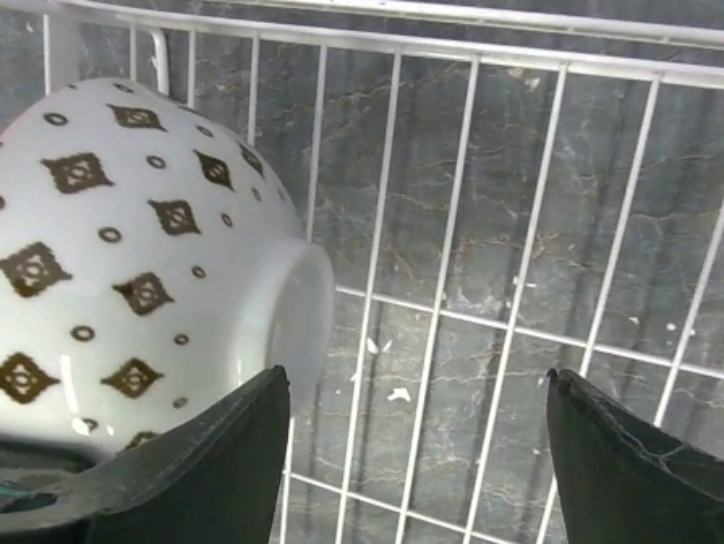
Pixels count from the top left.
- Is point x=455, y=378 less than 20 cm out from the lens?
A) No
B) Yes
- A
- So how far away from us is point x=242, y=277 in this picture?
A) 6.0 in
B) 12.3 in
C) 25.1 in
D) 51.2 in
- A
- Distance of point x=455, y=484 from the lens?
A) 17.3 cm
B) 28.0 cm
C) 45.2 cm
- B
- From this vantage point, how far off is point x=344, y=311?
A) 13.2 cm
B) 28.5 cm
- B
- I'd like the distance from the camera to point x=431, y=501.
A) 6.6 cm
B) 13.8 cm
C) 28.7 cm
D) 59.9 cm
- C
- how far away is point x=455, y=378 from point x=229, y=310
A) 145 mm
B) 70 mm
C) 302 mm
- A
